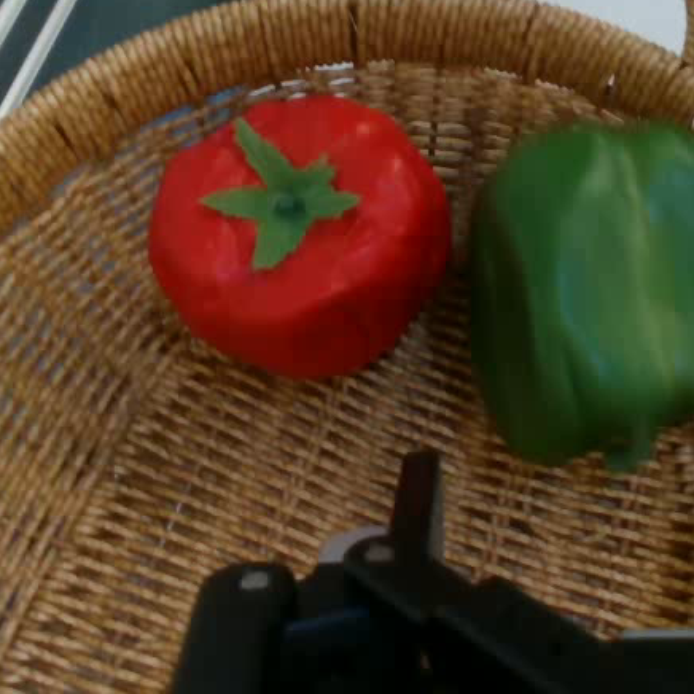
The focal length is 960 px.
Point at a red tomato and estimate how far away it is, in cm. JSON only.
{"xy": [301, 234], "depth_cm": 23.5}
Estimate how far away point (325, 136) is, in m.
0.251
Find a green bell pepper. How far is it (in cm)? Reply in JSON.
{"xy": [624, 287], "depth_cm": 21.4}
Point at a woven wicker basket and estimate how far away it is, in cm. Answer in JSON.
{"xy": [107, 456], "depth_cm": 27.8}
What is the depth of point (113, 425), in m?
0.280
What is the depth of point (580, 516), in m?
0.270
